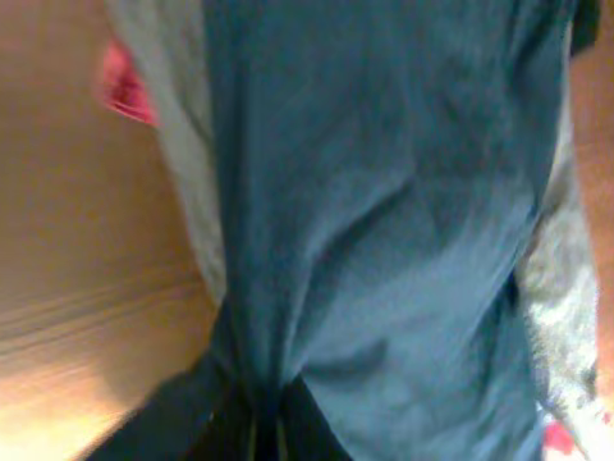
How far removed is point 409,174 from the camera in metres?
0.297

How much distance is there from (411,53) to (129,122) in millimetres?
191

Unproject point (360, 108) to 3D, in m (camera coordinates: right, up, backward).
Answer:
(0.034, 0.080, -0.278)

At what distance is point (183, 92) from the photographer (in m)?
0.244

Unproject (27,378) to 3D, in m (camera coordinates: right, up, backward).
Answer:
(-0.191, -0.102, -0.264)

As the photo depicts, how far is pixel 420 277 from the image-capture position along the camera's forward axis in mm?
306

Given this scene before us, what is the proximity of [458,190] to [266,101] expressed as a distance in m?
0.154

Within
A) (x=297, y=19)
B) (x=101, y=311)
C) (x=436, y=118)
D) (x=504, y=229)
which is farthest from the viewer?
(x=504, y=229)

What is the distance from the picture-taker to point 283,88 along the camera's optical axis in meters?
0.256

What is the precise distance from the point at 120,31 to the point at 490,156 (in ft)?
0.880

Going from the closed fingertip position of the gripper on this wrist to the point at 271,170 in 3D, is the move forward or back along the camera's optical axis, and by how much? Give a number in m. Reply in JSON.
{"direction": "forward", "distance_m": 0.166}

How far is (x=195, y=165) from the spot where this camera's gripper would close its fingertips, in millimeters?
192

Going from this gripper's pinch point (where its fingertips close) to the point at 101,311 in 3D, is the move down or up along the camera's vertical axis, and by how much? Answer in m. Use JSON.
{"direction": "down", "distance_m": 0.022}

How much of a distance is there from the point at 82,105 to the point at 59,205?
6.5 centimetres

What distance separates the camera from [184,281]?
28.8cm

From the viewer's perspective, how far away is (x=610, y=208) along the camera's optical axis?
40.3 centimetres

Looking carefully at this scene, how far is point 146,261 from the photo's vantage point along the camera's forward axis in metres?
0.277

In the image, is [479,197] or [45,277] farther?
[479,197]

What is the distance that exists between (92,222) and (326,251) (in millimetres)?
156

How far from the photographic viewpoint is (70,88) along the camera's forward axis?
0.242 meters

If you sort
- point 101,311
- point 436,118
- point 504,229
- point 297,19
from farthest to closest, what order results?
point 504,229
point 436,118
point 101,311
point 297,19

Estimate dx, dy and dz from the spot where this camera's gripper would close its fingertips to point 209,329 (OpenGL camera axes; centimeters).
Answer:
(-6.2, -3.9, -20.6)

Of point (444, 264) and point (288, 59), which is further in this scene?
point (444, 264)

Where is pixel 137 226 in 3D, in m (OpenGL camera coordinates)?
(-0.115, 0.003, -0.270)

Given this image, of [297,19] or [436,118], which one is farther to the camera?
[436,118]

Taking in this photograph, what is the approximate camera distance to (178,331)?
293 mm
